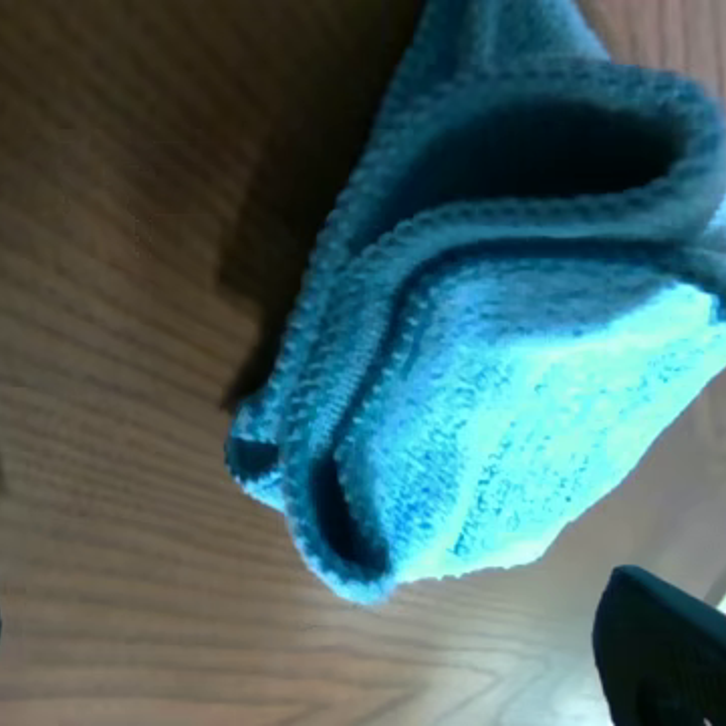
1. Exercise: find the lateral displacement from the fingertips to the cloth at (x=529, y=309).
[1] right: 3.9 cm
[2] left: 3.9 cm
[1]
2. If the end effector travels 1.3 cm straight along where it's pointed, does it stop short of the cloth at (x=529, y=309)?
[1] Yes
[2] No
[1]
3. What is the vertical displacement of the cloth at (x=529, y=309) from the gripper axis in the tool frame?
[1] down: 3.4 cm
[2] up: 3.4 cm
[2]
